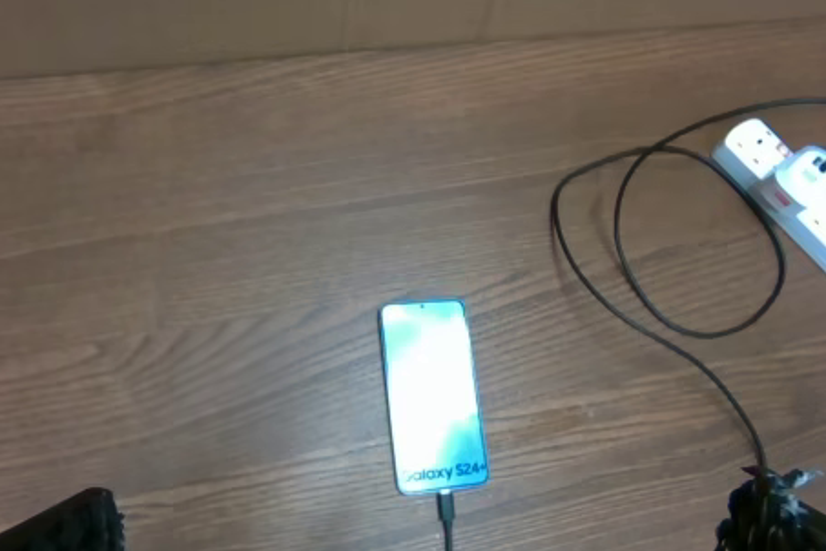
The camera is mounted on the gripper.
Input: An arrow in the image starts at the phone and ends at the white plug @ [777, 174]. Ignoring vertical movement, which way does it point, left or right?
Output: Right.
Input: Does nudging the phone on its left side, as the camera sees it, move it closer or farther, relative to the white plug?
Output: Closer.
